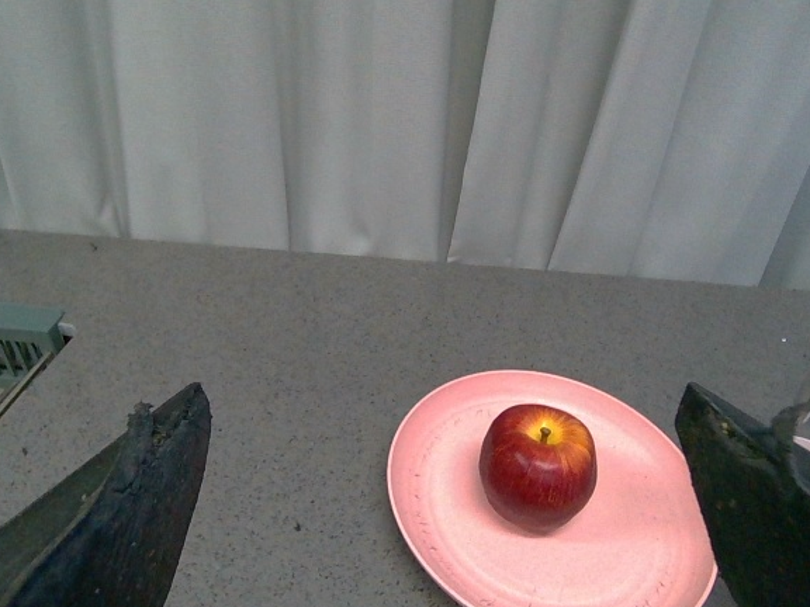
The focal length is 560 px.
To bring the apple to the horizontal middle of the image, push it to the left.
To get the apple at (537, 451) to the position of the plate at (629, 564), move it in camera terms 6 cm right, 8 cm down and 1 cm forward.
